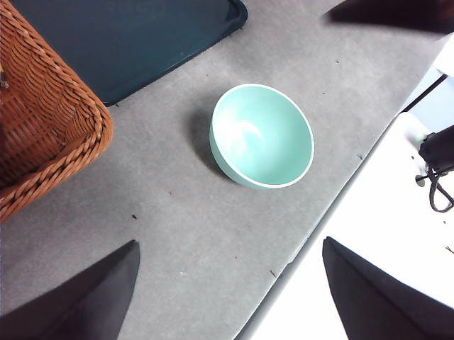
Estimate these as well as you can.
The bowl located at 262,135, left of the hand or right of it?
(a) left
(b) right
b

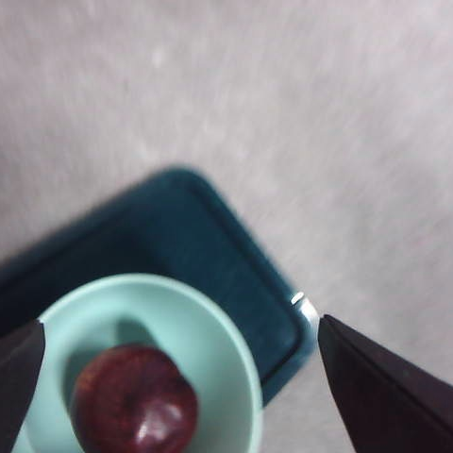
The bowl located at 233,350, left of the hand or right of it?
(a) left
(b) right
b

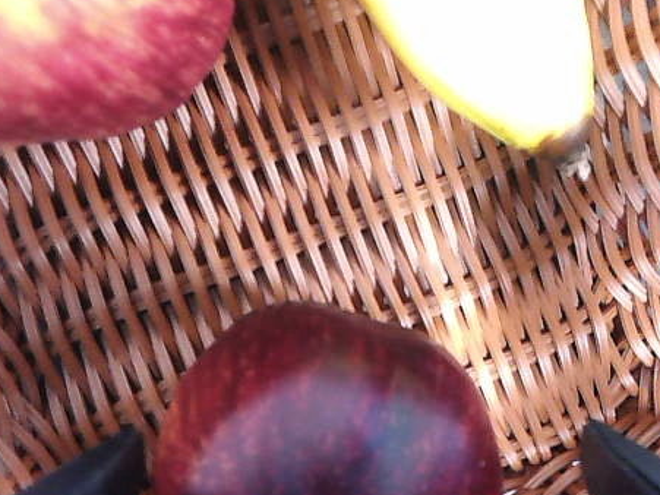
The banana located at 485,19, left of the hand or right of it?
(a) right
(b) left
a

